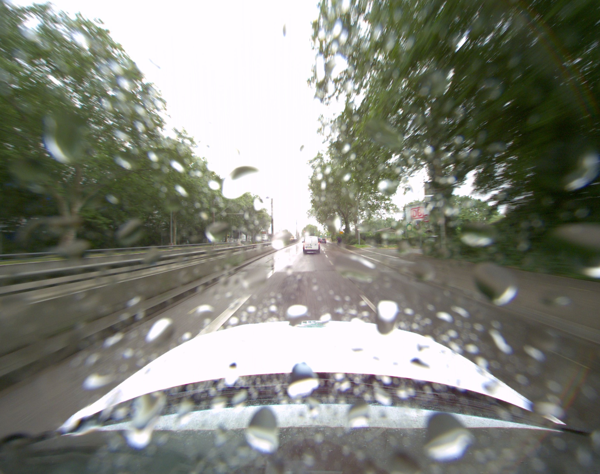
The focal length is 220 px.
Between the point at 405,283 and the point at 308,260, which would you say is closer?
the point at 405,283

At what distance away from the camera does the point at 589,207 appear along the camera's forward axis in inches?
284

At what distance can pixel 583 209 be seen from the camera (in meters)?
7.21

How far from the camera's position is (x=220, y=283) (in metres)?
7.62

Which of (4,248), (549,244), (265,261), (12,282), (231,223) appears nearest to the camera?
(549,244)

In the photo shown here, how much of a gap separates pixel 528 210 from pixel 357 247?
25.3 meters

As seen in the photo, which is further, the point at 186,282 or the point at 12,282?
the point at 12,282

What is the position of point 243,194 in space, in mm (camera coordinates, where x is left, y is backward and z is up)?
(19406, -72035, 13109)

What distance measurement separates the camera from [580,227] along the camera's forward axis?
731cm

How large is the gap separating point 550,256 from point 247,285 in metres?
11.0

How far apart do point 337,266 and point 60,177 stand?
108 feet

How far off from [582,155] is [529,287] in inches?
174

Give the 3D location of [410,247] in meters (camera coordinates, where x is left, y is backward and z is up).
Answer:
(-13.16, -27.79, -1.46)

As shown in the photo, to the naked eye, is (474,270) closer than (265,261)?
Yes

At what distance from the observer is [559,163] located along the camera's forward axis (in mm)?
7344

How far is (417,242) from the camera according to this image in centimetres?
2913

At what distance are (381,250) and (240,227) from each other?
62.3 m

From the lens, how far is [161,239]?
53.6 m

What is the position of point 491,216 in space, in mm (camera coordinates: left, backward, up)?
(-9666, -11611, 959)

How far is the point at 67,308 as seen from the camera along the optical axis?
138 inches

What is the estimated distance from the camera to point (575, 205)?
7.52 m

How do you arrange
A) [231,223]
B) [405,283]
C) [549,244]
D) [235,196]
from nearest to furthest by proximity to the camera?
[405,283] < [549,244] < [235,196] < [231,223]

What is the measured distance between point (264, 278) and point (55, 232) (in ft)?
132
